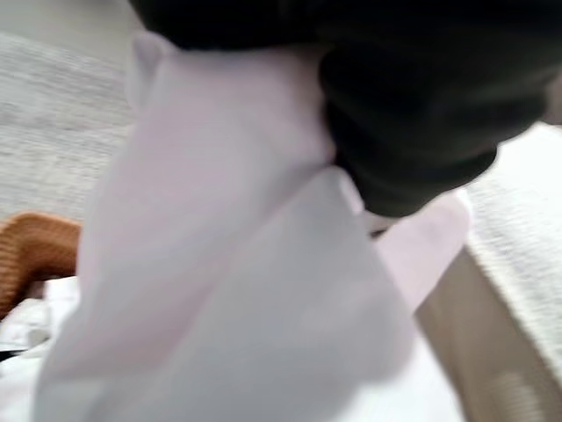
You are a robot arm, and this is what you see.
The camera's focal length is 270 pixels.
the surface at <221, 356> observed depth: 7.1 centimetres
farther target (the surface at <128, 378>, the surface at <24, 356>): the surface at <24, 356>
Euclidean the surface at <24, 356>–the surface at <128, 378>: 20.1 centimetres
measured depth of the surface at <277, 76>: 6.0 centimetres
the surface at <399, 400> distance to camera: 6.4 centimetres
